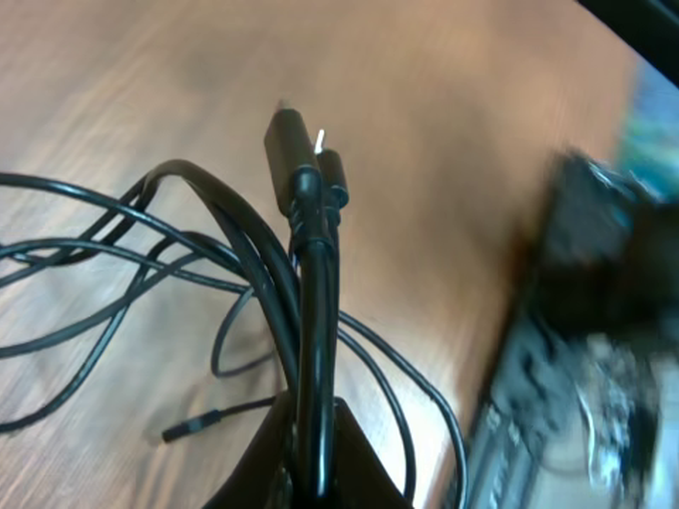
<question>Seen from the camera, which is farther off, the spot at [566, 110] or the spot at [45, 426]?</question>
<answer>spot at [566, 110]</answer>
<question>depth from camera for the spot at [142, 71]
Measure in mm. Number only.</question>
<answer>336</answer>
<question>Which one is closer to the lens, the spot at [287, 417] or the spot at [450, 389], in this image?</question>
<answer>spot at [287, 417]</answer>
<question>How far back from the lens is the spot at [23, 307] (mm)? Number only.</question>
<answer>280</answer>
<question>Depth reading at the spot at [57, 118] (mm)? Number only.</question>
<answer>310</answer>
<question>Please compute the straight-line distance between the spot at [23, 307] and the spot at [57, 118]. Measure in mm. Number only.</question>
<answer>132</answer>
